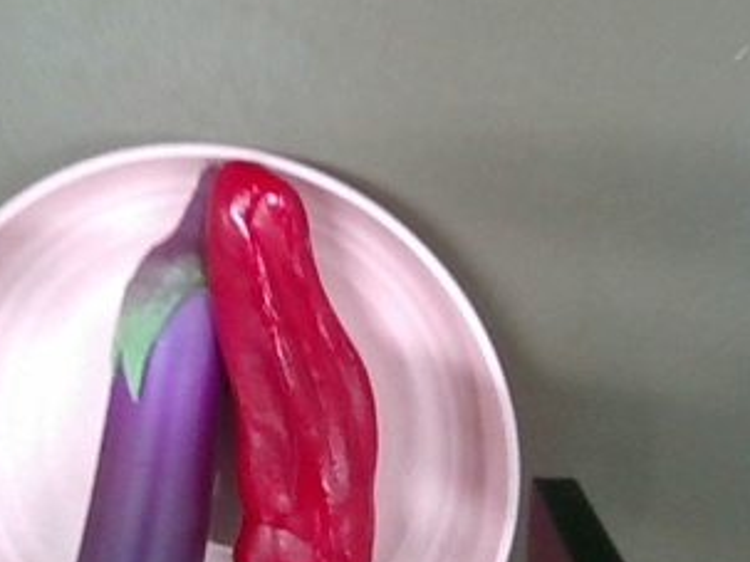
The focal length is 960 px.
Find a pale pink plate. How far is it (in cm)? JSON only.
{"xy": [13, 382], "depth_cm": 32.5}
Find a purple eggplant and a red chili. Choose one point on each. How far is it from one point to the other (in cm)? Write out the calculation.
Purple eggplant: pixel (147, 531), depth ≈ 27.4 cm
Red chili: pixel (288, 392), depth ≈ 27.6 cm
Difference across the image ≈ 5.7 cm
Depth difference = 27.6 - 27.4 = 0.2 cm
Straight-line distance = √(difference across the image² + depth difference²) = √(5.7² + 0.2²) = 5.7 cm
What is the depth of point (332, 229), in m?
0.295
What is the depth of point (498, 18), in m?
0.305
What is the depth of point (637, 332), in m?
0.304
